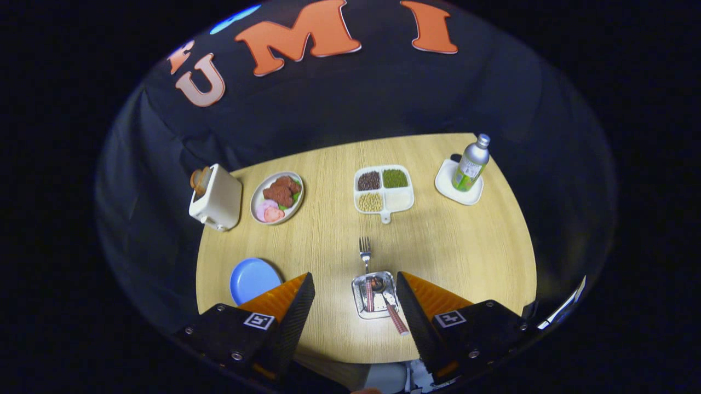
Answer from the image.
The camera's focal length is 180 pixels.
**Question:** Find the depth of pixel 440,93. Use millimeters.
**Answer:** Around 420 mm.

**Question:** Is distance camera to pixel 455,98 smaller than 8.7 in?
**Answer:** Nope.

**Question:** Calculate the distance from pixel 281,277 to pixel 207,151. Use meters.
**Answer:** Around 0.889 m.

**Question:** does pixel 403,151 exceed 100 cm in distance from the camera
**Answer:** Nope.

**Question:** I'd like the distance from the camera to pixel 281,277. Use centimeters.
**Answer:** Around 40.1 cm.

